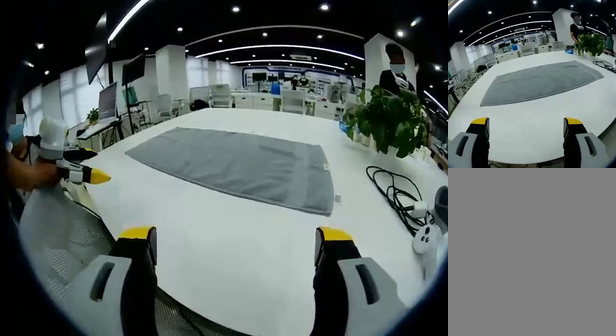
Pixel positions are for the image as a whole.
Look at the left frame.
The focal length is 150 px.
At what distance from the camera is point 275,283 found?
0.440ft

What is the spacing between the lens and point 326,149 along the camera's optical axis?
458 mm

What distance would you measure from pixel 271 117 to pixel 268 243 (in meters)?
0.820

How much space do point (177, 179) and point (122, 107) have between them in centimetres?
472.0

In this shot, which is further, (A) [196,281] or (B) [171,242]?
(B) [171,242]

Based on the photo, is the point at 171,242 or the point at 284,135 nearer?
the point at 171,242

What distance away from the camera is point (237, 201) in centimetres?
27.1

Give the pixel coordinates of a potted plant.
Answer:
(389,119)

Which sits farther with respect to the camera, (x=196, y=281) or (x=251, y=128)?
(x=251, y=128)

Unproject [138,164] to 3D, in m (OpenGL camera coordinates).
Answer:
(-0.307, -0.003, -0.416)

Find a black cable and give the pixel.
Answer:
(396,196)

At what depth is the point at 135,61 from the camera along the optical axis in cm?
131.4

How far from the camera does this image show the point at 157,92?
429.6cm

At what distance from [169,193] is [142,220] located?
0.089 m

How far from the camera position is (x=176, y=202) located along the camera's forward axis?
0.272 meters

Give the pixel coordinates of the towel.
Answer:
(238, 167)

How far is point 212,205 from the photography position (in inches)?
10.37

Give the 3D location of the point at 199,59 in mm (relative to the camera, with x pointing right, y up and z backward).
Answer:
(-1438, 4540, -5184)

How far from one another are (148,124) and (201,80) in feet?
13.509

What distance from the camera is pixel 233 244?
0.631 ft
